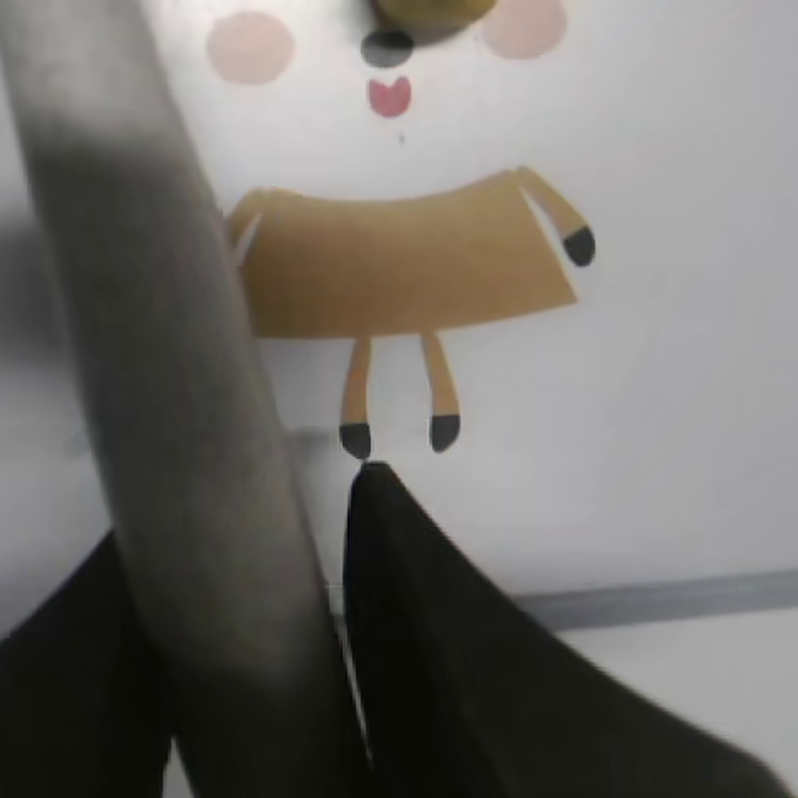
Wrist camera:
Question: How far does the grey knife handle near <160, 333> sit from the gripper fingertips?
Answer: approx 5 centimeters

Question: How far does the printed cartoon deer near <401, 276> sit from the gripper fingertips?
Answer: approx 5 centimeters

